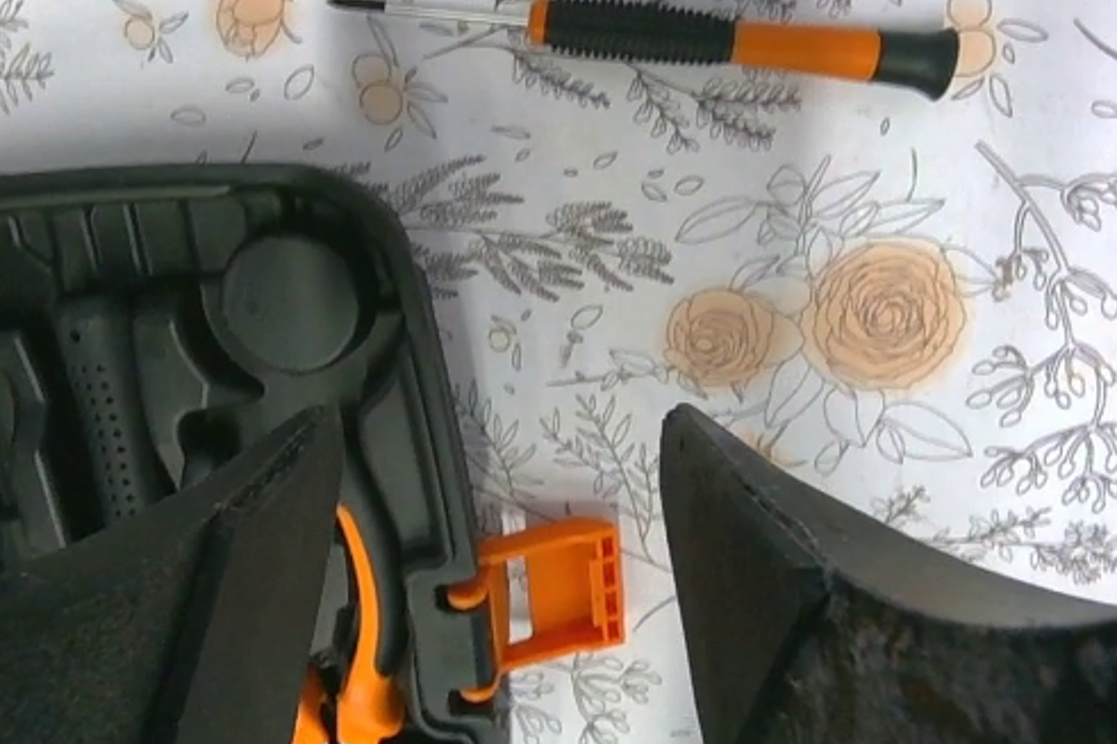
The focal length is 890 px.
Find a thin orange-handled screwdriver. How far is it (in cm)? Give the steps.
Pixel: (572, 26)
Opposite edges: (641, 61), (646, 4)
Apparent size = √((646 − 641)² + (61 − 4)²) = 57 px
Actual size ≈ 1.2 cm
Depth = focal length × actual size / apparent size = 890 × 1.2 / 57 = 18.7 cm
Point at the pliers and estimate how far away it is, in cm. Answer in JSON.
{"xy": [369, 711], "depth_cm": 23.8}
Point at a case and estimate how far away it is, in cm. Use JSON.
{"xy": [30, 356], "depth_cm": 22.8}
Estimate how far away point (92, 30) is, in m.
0.223
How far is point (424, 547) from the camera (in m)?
0.218
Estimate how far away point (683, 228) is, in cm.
22.2
